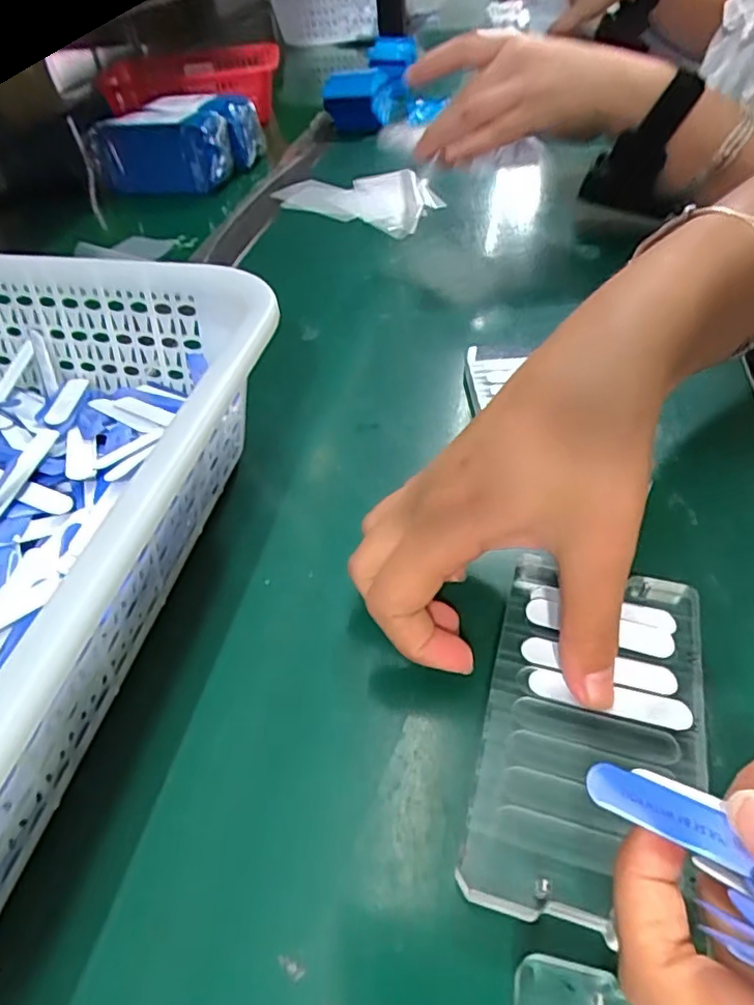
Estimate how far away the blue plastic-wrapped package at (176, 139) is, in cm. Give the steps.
Edge pixels: (87, 144), (265, 144)
True span ≈ 18.9 cm
Span in the image = 265 − 87 = 178 px
Focal length ≈ 610 px
Depth = focal length × true span / span in the image = 610 × 18.9 / 178 = 64.8 cm
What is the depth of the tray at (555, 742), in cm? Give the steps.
Edge pixels: (679, 581), (609, 947)
True span ≈ 12.5 cm
Span in the image = √((679 − 609)² + (947 − 581)²) = 373 px
Depth = focal length × true span / span in the image = 610 × 12.5 / 373 = 20.4 cm
